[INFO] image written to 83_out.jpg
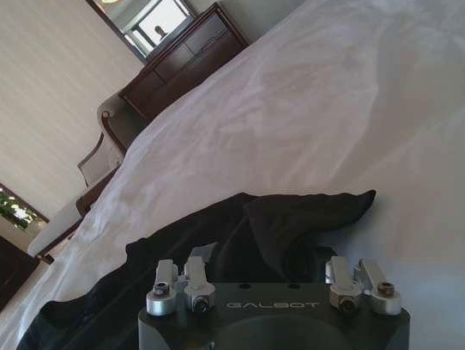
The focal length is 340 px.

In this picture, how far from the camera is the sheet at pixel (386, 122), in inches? approx. 11.8 inches
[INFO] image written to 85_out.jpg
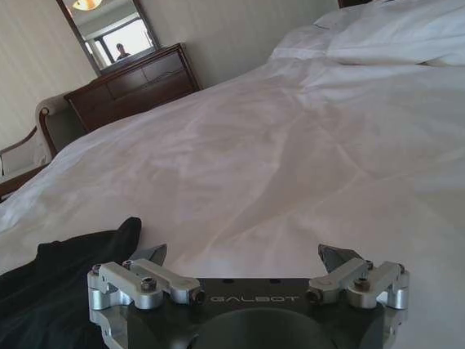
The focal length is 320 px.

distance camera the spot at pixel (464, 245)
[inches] approx. 8.0 inches
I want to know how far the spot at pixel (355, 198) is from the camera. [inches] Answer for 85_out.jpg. approx. 11.4 inches
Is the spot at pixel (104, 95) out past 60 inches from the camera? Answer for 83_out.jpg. yes
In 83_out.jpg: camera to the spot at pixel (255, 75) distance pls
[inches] approx. 29.0 inches
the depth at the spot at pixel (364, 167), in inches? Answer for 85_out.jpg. approx. 14.4 inches
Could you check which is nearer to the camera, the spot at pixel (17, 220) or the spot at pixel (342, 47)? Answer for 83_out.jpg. the spot at pixel (342, 47)
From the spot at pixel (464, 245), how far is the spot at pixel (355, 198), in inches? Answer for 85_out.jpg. approx. 3.9 inches
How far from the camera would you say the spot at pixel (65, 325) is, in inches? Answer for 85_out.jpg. approx. 9.8 inches
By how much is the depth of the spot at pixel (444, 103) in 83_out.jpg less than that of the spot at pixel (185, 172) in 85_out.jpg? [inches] 11.0 inches
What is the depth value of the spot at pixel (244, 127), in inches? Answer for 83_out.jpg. approx. 21.2 inches
